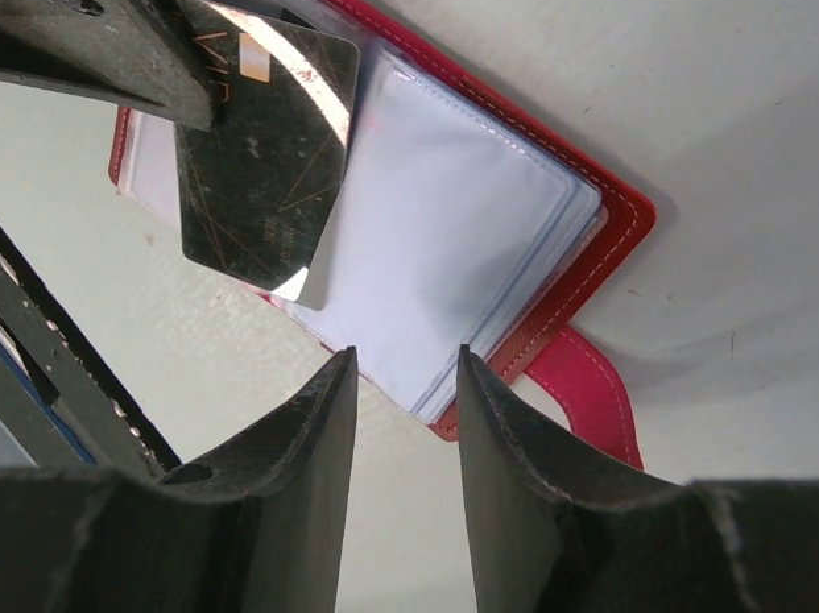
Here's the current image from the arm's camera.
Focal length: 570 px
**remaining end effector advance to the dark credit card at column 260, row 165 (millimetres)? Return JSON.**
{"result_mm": 51}

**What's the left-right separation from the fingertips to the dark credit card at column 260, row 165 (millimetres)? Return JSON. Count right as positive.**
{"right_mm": -41}

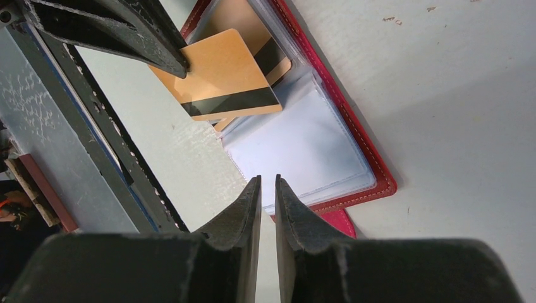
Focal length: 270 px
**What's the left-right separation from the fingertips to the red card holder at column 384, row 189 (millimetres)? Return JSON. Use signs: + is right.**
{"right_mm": 65}

